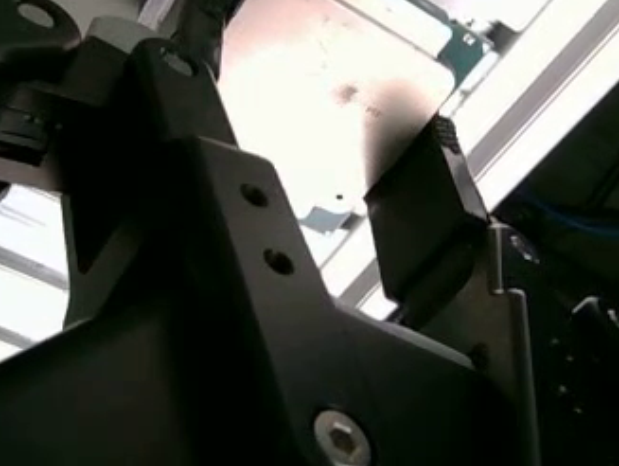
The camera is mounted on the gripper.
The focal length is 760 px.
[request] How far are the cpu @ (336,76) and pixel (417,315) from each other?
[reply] Approximately 4.7 cm.
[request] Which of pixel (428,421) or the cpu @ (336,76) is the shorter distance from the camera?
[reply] Pixel (428,421).
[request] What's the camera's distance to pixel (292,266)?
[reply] Around 8.5 cm.
